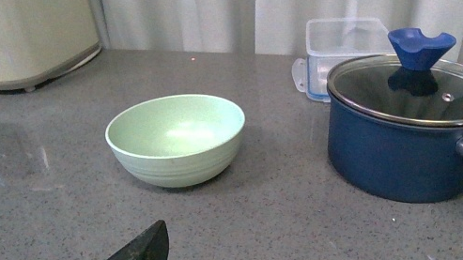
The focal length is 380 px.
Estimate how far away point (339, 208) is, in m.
0.346
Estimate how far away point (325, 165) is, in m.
0.406
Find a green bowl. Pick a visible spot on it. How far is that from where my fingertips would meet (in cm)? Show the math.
Where the fingertips would meet: at (313, 231), depth ≈ 10.0 cm
Green bowl: at (174, 142), depth ≈ 42.3 cm
Ahead = object depth - fingertip depth = 42.3 - 10.0 = 32.3 cm
Right of the fingertips ≈ -13.2 cm
Down from the fingertips ≈ -2.8 cm
Distance = sqrt(ahead^2 + right^2 + down^2) = sqrt(32.3^2 + (-13.2)^2 + (-2.8)^2) = 35.0 cm
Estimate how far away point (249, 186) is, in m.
0.373
